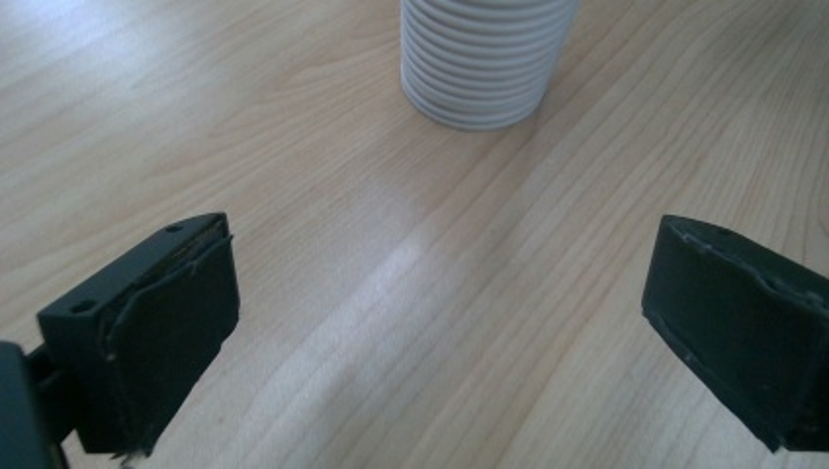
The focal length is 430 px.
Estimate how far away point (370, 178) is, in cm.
18.6
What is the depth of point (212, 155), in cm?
19.1
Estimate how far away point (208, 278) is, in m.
0.078
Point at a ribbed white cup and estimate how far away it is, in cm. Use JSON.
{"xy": [479, 43], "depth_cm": 15.8}
